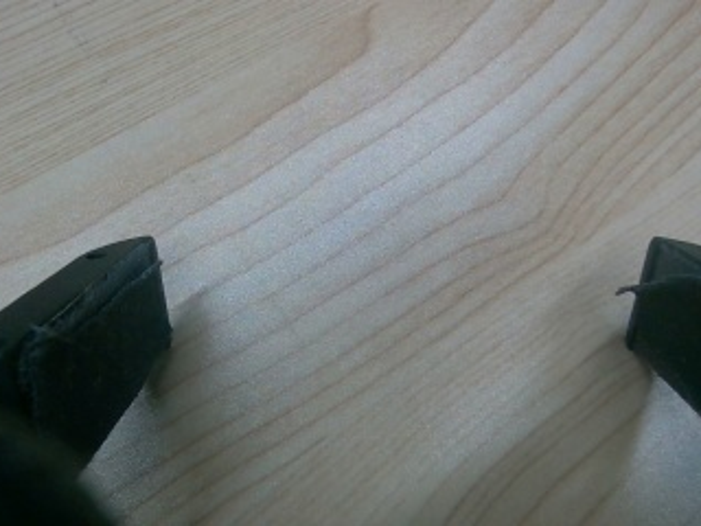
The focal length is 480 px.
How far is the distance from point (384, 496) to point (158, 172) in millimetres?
89

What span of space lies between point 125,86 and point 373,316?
90mm

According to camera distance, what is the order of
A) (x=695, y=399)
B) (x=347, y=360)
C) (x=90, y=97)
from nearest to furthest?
1. (x=695, y=399)
2. (x=347, y=360)
3. (x=90, y=97)

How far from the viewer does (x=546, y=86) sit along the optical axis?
123 mm

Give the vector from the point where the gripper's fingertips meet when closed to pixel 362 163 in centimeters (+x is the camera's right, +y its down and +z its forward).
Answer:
(-1.0, -2.6, 0.4)

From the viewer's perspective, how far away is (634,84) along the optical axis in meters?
0.123

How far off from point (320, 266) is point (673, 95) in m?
0.102

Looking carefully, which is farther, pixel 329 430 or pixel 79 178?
pixel 79 178

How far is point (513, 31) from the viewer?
0.131 metres

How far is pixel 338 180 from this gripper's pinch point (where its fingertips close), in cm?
2.7

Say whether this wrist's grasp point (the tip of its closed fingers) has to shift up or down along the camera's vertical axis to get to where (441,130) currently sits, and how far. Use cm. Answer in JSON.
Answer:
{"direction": "up", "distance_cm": 3.5}

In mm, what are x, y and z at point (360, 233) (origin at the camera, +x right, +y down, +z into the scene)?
(2, -7, 108)

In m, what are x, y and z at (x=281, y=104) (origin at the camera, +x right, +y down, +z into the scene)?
(-0.018, -0.041, 0.123)

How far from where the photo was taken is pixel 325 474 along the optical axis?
0.089m

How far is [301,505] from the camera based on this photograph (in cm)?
8.7

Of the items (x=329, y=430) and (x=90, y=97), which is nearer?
(x=329, y=430)

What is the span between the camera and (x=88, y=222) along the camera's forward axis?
0.111m

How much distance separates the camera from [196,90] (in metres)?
0.125

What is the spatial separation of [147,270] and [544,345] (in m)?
0.078

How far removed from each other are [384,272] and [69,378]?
0.062 m

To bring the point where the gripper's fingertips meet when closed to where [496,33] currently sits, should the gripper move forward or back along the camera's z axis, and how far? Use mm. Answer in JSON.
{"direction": "forward", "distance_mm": 20}

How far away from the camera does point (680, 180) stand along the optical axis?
111mm

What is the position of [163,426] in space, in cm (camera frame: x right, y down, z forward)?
(-3.6, 3.2, 9.3)

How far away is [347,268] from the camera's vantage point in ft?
0.345

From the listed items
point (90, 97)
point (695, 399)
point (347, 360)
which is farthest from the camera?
point (90, 97)

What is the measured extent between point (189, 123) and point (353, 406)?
0.081m
